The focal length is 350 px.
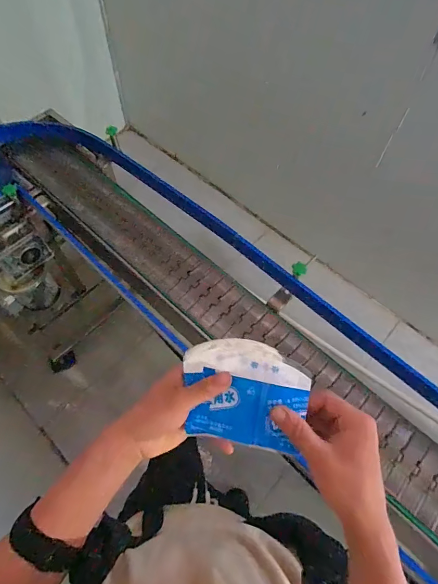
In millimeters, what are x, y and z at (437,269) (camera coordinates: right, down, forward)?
(1023, -106, 1650)

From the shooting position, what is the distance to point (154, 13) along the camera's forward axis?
203.7cm

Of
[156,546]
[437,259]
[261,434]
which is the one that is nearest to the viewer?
[261,434]

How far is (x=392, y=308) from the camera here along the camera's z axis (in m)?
1.783

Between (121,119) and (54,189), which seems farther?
(121,119)

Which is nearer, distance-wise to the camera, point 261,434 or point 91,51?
point 261,434

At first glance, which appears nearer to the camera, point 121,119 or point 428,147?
point 428,147

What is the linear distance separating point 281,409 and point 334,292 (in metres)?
1.653

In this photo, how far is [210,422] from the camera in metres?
0.365

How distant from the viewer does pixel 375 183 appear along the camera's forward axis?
162.0 centimetres

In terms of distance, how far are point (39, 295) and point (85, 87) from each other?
150.7cm

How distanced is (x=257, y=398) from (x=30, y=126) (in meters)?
1.213

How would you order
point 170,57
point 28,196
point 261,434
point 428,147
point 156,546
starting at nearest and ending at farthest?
point 261,434
point 156,546
point 28,196
point 428,147
point 170,57

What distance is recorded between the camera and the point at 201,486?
0.625m

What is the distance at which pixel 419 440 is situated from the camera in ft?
2.608

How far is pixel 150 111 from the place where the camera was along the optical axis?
2442mm

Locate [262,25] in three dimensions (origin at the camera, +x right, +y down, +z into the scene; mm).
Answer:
(249, -1508, 1996)

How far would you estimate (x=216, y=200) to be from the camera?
2.877 m

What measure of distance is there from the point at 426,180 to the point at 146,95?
1812mm

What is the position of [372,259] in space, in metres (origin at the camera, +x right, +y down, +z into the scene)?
(0.778, -0.164, 1.781)

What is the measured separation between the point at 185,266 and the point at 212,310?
0.151 m

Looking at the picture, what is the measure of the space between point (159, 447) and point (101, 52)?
2.375 meters

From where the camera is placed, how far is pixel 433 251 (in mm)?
1650
